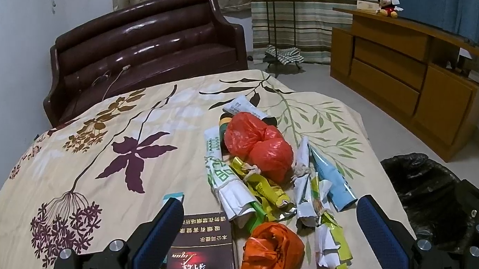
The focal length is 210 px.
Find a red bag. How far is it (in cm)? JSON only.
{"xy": [251, 140], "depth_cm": 23.1}
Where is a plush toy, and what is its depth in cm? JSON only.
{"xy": [386, 3], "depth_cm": 114.7}
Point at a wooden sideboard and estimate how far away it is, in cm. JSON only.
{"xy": [392, 61], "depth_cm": 117.2}
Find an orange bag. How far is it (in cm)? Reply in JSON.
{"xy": [272, 250], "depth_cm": 13.7}
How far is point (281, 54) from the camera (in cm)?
195.3
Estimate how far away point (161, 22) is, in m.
1.701
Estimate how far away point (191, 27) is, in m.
1.913
